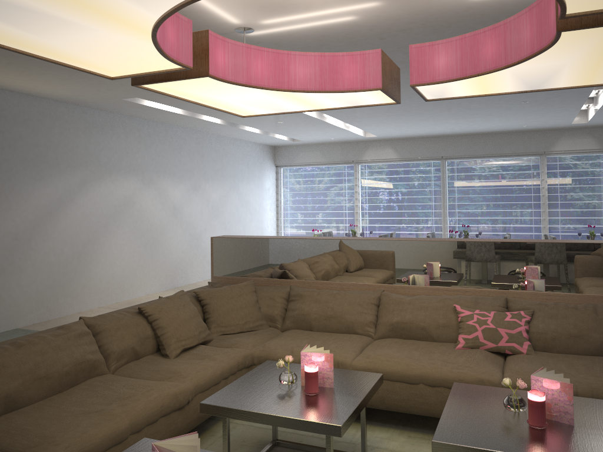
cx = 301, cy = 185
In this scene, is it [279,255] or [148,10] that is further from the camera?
[279,255]

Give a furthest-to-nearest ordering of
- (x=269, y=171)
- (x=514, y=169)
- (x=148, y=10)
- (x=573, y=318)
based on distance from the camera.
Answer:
(x=269, y=171)
(x=514, y=169)
(x=573, y=318)
(x=148, y=10)

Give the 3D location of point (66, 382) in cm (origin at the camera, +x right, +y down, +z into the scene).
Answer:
(-112, 94, 248)

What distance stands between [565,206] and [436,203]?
2.24 metres

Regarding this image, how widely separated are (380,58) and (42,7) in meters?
1.75

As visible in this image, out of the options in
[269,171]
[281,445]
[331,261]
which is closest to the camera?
[281,445]

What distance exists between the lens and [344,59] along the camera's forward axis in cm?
290

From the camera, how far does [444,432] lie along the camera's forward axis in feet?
6.44

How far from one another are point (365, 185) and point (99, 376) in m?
8.38

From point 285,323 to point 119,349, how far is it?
1197 mm

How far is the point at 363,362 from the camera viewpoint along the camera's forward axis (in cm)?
295

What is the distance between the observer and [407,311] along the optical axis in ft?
11.0

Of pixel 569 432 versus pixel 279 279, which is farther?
pixel 279 279

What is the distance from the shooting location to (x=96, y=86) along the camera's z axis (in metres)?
5.34

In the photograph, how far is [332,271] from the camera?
391cm

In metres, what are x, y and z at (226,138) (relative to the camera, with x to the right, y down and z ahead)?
(-1.37, -0.85, 9.49)

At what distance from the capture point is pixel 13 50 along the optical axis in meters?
2.03

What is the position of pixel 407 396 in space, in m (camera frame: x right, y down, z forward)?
(0.57, 1.14, 2.82)

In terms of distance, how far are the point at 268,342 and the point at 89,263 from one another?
155 inches

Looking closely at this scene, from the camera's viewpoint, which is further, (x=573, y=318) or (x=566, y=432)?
(x=573, y=318)

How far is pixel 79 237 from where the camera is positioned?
20.7 feet

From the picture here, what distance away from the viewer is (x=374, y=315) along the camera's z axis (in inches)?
137

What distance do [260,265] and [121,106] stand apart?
3398mm
